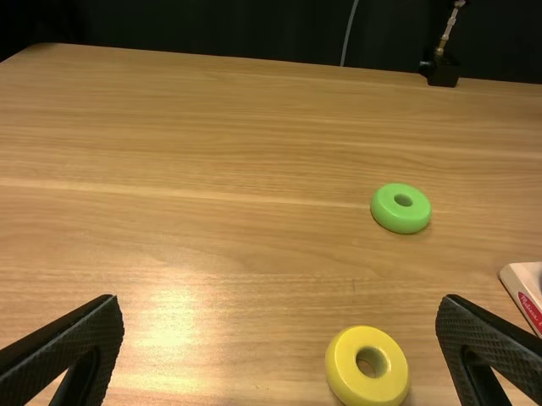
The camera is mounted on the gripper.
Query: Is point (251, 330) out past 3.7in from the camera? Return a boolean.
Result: true
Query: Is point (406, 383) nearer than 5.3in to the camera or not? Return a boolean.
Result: false
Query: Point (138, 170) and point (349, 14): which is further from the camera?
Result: point (349, 14)
